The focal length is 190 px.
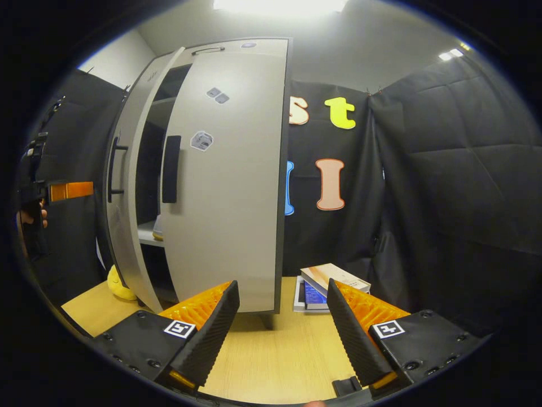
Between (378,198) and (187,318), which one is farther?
(378,198)

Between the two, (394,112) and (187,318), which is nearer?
(187,318)

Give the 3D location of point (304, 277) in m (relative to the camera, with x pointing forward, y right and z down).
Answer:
(0.788, 0.155, 0.398)

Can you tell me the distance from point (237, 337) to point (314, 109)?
4.221 ft

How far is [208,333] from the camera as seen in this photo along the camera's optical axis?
6.6 centimetres

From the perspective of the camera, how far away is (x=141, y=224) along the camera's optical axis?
1.819ft

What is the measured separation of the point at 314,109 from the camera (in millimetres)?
944

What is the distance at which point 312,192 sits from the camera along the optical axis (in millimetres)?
955

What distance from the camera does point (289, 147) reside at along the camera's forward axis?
3.084ft

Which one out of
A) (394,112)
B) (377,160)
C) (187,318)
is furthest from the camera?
(377,160)

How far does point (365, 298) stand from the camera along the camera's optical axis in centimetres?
9.7

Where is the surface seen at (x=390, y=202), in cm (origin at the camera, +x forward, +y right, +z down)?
(80.1, 62.3, -0.9)

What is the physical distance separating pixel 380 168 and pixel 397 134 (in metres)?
0.255

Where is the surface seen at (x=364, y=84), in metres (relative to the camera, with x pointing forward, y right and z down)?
(0.906, 0.647, -0.994)

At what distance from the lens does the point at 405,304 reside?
531 mm

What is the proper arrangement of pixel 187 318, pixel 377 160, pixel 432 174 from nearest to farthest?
pixel 187 318 → pixel 432 174 → pixel 377 160

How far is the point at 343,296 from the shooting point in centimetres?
10.5

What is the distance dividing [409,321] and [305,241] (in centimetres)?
94.5

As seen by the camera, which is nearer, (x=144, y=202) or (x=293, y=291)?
(x=144, y=202)

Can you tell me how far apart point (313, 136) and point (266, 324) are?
3.397 feet

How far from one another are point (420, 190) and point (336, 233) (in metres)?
0.548

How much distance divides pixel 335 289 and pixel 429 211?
698 mm

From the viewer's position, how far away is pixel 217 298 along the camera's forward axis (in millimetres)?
111
